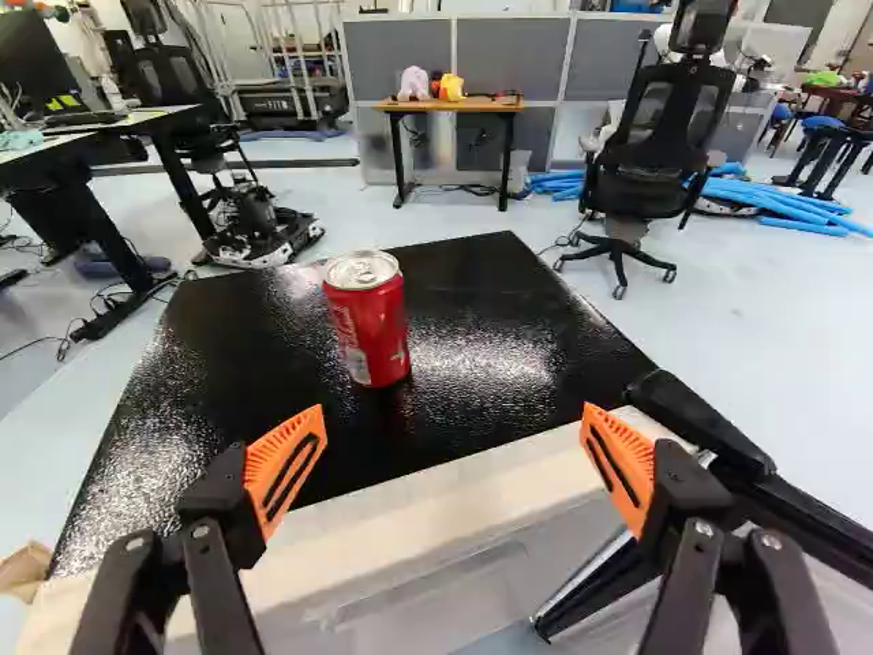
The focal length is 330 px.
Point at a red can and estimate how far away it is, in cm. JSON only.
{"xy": [364, 279], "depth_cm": 22.5}
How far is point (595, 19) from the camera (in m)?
2.256
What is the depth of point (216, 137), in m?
2.188
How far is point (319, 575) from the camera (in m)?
0.181
